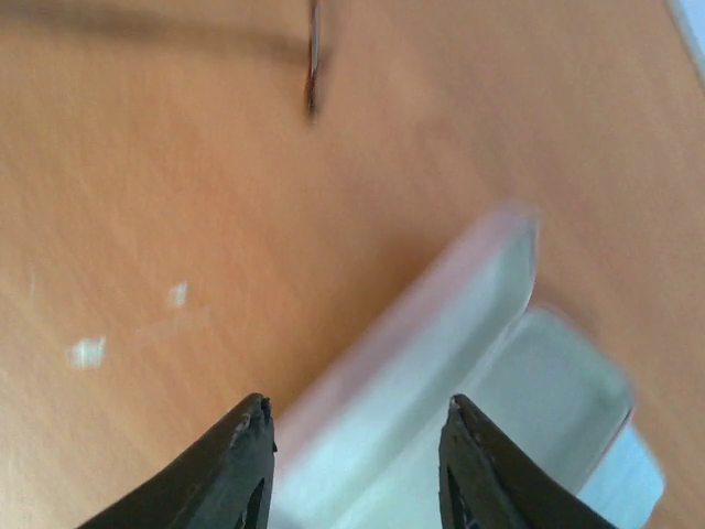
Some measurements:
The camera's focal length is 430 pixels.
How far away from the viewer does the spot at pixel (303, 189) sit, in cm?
The depth of the spot at pixel (303, 189) is 19.3 centimeters.
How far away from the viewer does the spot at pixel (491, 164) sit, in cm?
The depth of the spot at pixel (491, 164) is 22.6 centimeters.
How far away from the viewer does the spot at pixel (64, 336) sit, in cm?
The depth of the spot at pixel (64, 336) is 16.1 centimeters.
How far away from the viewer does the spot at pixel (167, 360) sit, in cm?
The depth of the spot at pixel (167, 360) is 17.2 centimeters.
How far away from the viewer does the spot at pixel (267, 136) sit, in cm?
The depth of the spot at pixel (267, 136) is 18.8 centimeters.
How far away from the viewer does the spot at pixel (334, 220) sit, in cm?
The depth of the spot at pixel (334, 220) is 19.7 centimeters.
